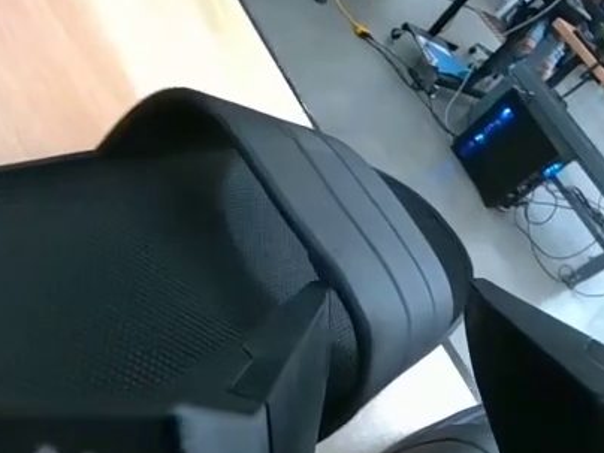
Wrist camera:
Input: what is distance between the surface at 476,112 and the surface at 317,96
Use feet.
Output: 3.8
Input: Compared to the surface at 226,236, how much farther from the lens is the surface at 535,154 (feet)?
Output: 8.0
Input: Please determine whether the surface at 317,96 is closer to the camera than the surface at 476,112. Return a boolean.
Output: true
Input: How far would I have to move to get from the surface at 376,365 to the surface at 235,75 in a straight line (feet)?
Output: 0.6
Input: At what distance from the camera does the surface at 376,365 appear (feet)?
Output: 0.4
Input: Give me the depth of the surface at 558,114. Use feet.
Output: 8.5
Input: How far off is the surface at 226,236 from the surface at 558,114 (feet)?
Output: 9.6
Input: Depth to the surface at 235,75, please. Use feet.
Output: 0.8
